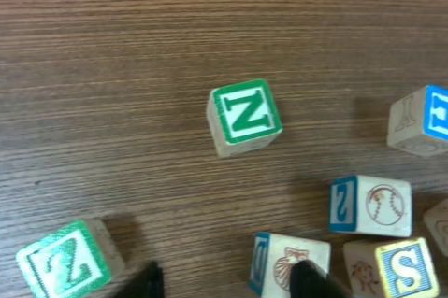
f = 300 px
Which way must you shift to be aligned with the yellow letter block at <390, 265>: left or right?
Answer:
right
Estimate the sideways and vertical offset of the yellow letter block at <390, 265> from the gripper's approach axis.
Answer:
79 millimeters to the right; 36 millimeters down
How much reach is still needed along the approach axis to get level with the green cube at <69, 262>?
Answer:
30 millimeters
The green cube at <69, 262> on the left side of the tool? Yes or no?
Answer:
yes
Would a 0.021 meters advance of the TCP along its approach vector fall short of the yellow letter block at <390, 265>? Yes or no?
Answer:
yes
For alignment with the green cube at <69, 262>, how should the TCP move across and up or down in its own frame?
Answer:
71 millimeters to the left; 23 millimeters down
